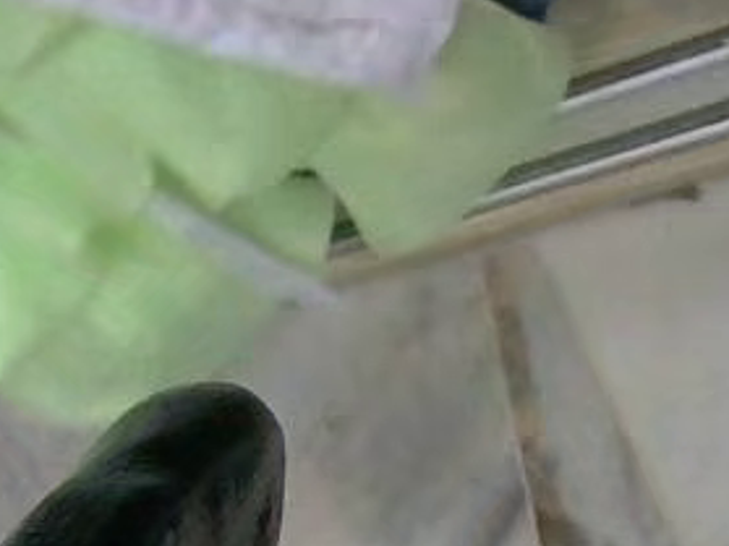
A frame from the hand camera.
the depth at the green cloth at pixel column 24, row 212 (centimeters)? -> Looks like 41.3 cm.
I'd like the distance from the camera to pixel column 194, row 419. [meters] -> Somewhere near 0.092 m.
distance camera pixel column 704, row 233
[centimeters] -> 63.2 cm.
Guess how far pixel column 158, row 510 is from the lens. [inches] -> Around 3.0 in.
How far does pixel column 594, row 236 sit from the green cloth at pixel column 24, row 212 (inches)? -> I'd say 14.4 in.
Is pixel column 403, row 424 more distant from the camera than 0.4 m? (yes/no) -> yes
